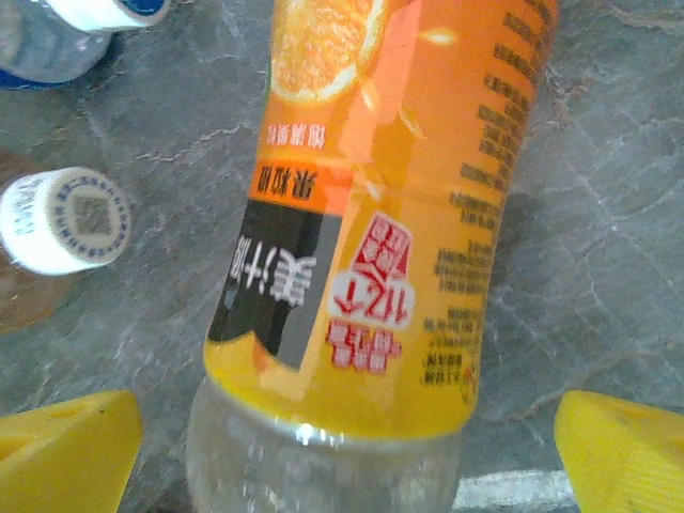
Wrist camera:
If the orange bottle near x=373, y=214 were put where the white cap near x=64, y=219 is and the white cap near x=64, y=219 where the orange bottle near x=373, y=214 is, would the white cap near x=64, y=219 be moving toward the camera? yes
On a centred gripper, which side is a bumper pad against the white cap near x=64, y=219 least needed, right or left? right
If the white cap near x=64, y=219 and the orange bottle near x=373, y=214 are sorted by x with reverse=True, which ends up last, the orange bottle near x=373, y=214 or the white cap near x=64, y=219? the white cap
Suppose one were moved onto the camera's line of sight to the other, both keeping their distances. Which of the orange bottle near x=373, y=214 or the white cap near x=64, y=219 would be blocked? the white cap
